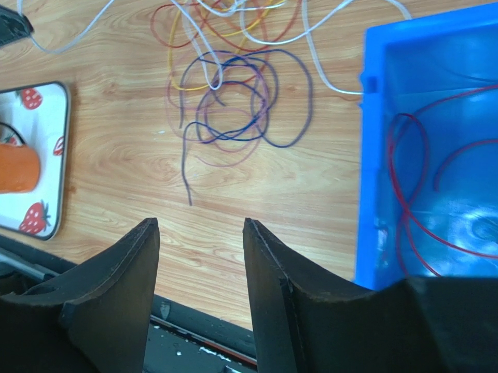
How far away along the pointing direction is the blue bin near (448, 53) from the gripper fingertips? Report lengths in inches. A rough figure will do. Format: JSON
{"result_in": 4}
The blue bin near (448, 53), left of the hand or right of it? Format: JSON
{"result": "right"}
